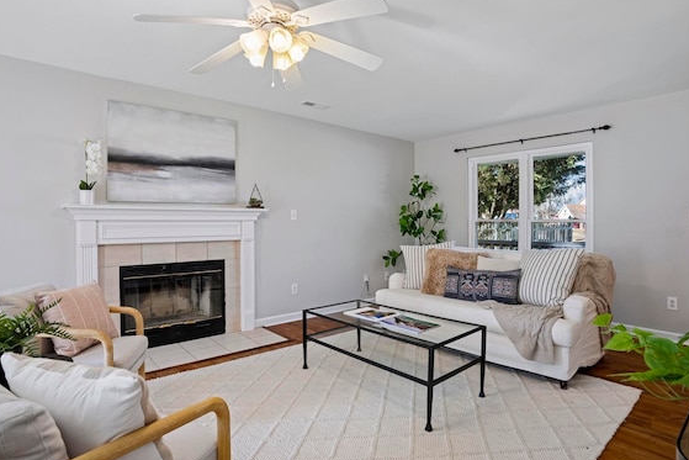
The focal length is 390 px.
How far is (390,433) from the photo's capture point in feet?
7.09

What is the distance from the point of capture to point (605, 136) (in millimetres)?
4189

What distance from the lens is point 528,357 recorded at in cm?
277

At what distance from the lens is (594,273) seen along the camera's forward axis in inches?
129

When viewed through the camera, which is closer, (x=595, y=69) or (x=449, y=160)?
(x=595, y=69)

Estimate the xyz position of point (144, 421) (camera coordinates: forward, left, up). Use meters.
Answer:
(1.09, 0.56, -0.54)

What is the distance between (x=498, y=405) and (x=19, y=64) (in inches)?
167

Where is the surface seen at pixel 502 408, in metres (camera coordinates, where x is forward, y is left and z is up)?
(2.43, -0.97, -1.11)

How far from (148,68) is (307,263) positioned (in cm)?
258

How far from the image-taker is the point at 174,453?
1242mm

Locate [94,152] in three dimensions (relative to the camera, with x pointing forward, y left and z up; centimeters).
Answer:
(319, 203, 63)

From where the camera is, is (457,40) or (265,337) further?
(265,337)

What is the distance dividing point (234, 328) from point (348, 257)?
1.74 metres

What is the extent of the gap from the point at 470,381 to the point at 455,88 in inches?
99.3

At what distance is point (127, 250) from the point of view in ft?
11.4

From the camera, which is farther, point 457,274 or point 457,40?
point 457,274

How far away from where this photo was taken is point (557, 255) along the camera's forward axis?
3226 millimetres

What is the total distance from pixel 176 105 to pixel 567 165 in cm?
421

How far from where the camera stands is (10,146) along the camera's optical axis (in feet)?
9.78

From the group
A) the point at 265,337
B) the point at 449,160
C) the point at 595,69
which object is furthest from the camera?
the point at 449,160

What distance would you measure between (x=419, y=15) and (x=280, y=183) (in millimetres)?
2532

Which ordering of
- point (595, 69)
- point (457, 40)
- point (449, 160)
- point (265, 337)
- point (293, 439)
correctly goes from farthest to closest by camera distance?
point (449, 160) → point (265, 337) → point (595, 69) → point (457, 40) → point (293, 439)

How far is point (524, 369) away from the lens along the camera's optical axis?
2906 millimetres
